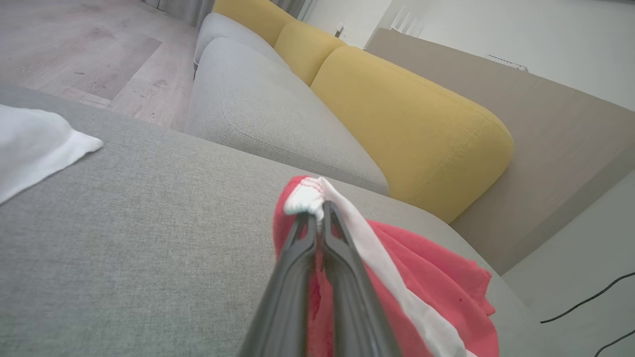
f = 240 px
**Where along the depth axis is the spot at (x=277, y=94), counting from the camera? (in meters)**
~0.734 meters

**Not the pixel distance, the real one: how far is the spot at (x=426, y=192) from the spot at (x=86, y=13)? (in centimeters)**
~222.4 centimeters

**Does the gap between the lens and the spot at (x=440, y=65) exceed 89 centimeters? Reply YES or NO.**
YES

